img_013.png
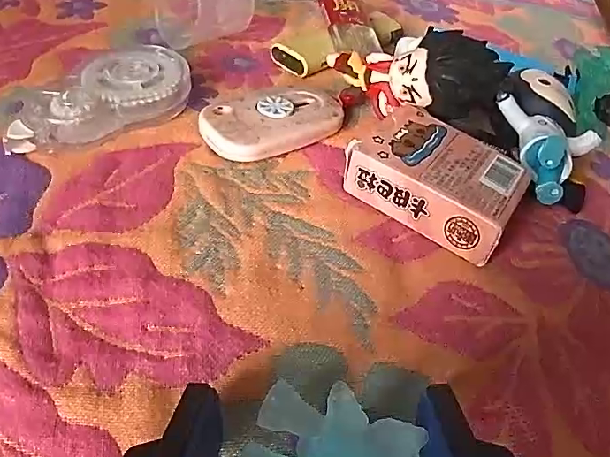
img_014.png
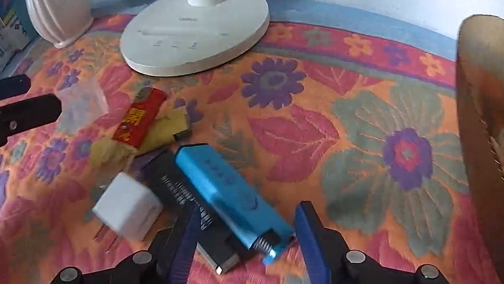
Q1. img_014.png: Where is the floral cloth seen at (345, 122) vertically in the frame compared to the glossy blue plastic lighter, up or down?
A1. Up

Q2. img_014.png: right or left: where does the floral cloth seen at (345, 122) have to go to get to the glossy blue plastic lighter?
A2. Left

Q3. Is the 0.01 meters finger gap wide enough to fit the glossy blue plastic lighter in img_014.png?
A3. No

